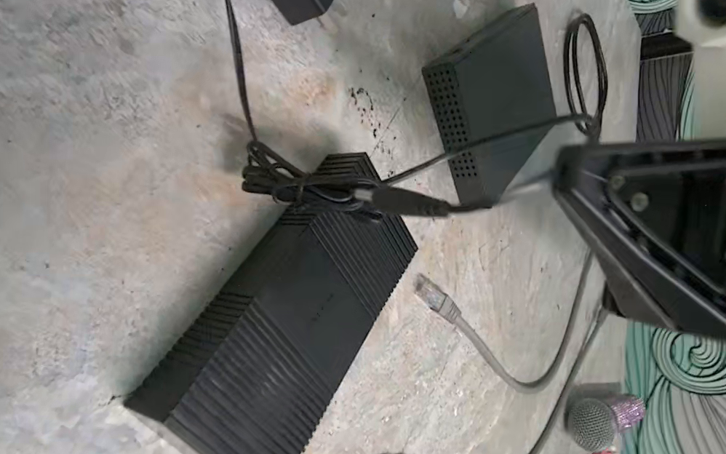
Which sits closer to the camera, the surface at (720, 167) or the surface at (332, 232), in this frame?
The surface at (720, 167).
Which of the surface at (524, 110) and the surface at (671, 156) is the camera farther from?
The surface at (524, 110).
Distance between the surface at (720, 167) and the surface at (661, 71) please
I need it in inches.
33.6 in.
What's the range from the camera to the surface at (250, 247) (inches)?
9.0 in.
